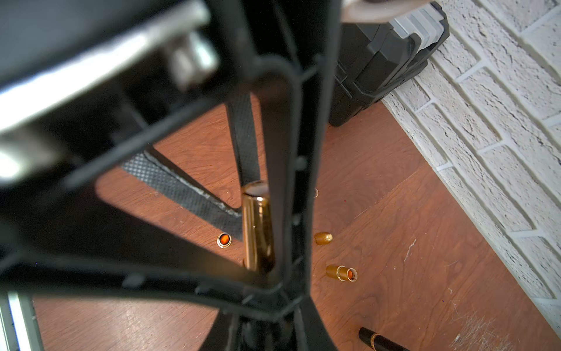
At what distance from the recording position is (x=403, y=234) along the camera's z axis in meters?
0.382

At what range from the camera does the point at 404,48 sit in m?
0.281

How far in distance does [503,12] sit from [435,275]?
42.3cm

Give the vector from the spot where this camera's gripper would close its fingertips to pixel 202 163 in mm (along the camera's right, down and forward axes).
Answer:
(-118, -66, 246)

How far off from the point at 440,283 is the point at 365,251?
0.513ft

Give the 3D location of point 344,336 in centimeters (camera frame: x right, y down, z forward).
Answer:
(11.3, 23.4, 30.1)

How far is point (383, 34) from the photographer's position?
279 mm

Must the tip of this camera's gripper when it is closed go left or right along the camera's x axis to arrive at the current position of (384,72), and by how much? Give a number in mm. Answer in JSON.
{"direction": "right", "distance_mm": 169}

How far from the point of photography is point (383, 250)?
362 mm

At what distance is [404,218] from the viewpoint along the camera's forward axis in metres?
0.393

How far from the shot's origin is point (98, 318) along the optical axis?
249 millimetres

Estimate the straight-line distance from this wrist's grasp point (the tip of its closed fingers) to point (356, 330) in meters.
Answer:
0.309

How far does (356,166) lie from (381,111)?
6.69 inches

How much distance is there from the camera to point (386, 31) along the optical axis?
0.279 m

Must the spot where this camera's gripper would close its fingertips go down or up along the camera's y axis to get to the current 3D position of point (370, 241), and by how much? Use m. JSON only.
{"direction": "down", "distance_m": 0.068}

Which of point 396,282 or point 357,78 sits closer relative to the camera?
point 357,78

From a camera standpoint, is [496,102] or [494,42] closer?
[494,42]

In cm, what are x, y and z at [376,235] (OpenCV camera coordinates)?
(19.7, 11.0, 36.8)

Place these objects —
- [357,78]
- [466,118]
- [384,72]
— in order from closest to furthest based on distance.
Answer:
[384,72] → [357,78] → [466,118]

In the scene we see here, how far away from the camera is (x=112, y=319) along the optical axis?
0.824 ft

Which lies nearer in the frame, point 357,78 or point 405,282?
point 357,78

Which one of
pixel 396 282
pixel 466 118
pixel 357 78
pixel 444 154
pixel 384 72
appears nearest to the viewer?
pixel 384 72

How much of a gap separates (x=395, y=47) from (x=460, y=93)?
0.229 meters

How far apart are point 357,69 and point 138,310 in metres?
0.451

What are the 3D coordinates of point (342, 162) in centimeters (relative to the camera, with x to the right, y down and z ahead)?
(14.8, -2.0, 40.7)

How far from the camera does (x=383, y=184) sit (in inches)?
16.13

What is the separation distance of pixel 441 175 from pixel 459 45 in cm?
25.9
